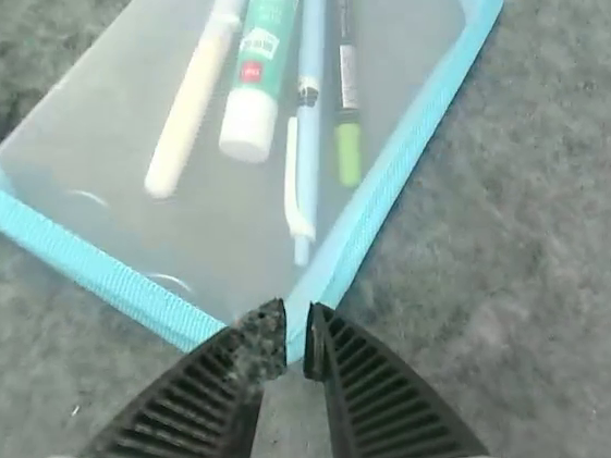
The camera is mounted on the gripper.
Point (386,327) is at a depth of 0.194 meters.
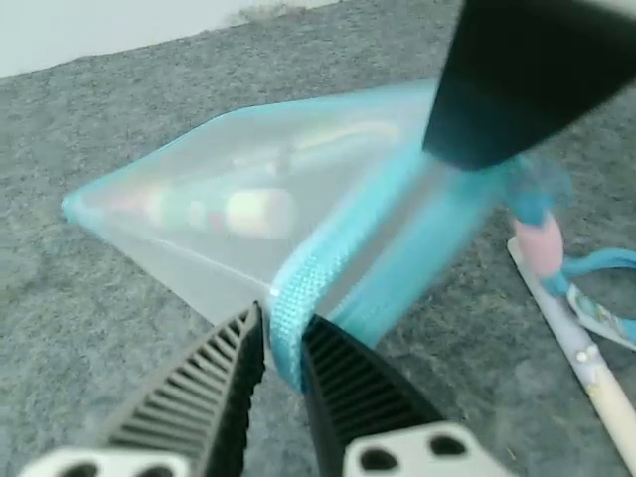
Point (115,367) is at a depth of 0.209 meters.
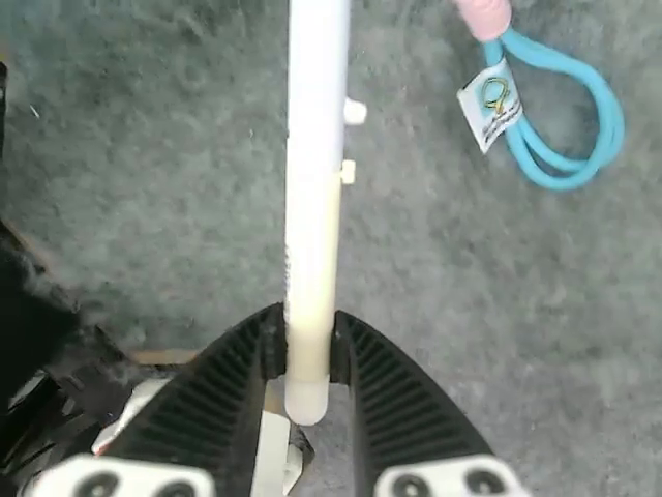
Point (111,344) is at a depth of 0.240 meters.
